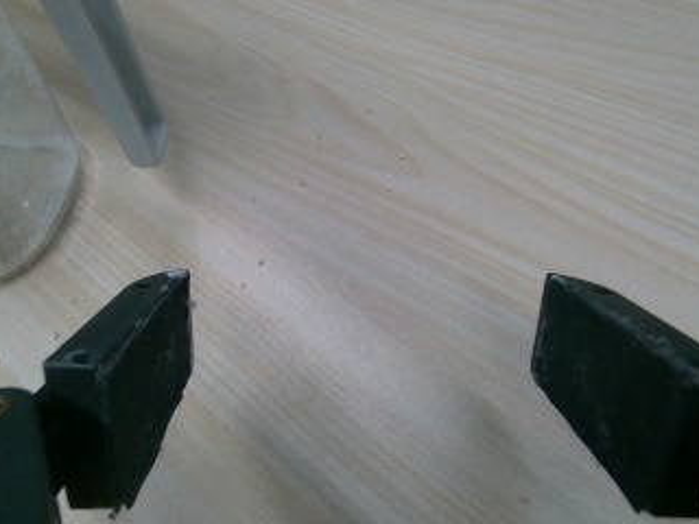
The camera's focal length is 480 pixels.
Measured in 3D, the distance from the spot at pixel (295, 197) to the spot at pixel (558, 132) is 10.3 cm.
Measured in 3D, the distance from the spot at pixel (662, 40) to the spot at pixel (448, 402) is 20.6 cm.
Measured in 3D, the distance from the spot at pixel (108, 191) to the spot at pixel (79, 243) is 2.3 cm.
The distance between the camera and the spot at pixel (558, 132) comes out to 18.4 cm.
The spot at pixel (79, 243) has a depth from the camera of 14.7 cm.
